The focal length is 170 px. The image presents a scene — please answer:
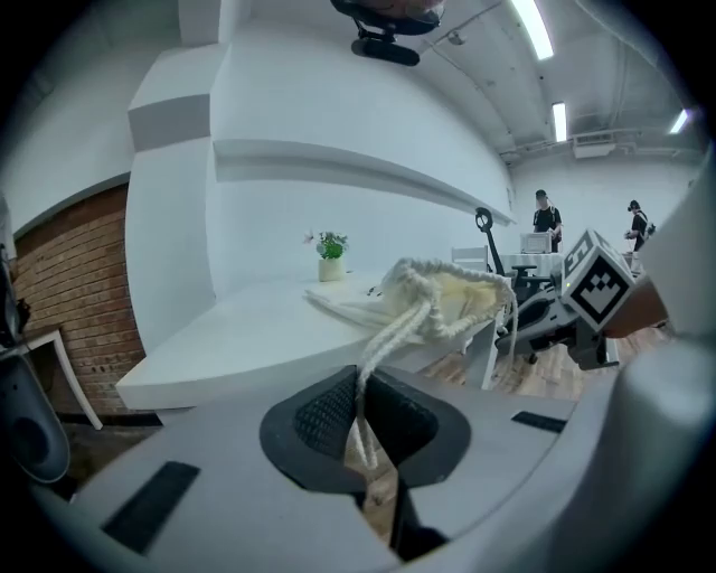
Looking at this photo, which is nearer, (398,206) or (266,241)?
(266,241)

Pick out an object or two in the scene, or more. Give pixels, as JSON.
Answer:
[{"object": "bag", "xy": [459, 299]}]

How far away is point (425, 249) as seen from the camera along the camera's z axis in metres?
1.48

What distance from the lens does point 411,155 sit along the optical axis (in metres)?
1.13

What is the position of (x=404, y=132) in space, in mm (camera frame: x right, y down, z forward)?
(393, -1236, 1091)

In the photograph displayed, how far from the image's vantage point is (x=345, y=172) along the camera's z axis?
3.383ft

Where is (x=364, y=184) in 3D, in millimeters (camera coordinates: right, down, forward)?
(55, -709, 1111)

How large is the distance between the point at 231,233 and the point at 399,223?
116.2 centimetres

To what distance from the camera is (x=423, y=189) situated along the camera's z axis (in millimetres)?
1443

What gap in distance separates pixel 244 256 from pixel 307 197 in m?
0.49

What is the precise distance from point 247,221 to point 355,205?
0.67 metres

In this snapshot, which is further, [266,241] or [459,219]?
[459,219]

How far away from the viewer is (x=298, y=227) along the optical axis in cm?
90.8

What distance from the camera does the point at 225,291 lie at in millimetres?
709

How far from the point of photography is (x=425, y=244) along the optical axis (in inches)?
58.01

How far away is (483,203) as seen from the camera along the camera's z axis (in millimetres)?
1921

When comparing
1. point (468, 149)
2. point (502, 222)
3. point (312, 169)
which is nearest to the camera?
point (312, 169)

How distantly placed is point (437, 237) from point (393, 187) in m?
0.69
